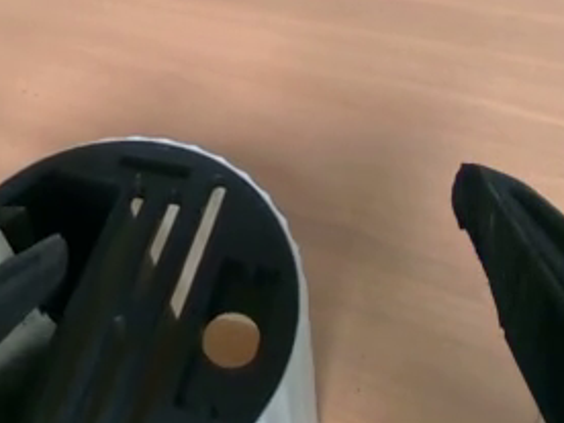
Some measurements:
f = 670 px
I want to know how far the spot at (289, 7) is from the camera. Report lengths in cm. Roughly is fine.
Approximately 63 centimeters

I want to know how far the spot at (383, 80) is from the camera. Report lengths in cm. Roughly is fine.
Approximately 57 centimeters

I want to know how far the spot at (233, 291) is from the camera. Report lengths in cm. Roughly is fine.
Approximately 23 centimeters

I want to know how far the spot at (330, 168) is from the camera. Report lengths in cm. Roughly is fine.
Approximately 52 centimeters

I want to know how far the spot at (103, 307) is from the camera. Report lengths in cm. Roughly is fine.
Approximately 23 centimeters

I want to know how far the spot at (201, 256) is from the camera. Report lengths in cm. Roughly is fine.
Approximately 24 centimeters

